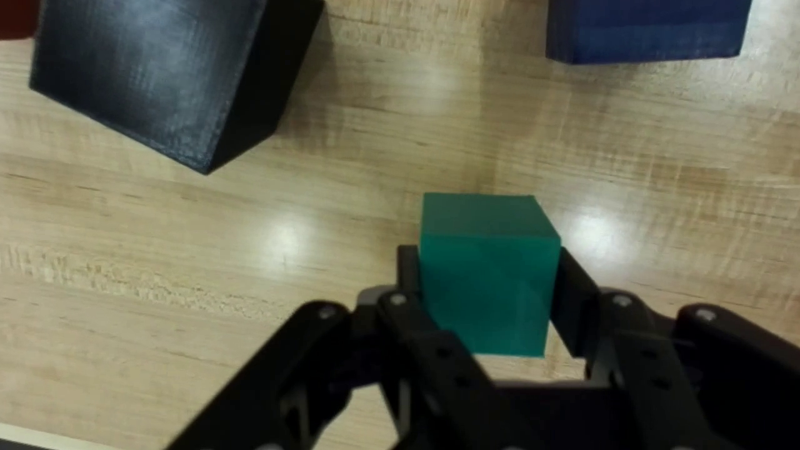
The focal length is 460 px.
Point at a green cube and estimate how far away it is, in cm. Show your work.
Pixel: (490, 288)
Edge pixels: (420, 271), (555, 277)
Size in pixels = √((555 - 420)² + (277 - 271)²) = 135 px
Real size ≈ 4.3 cm
Depth = focal length × real size / size in pixels = 460 × 4.3 / 135 = 14.7 cm
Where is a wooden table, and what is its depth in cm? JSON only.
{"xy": [188, 237], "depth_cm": 25.1}
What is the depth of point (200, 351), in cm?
28.1
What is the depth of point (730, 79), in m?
0.190
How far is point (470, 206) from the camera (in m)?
0.176
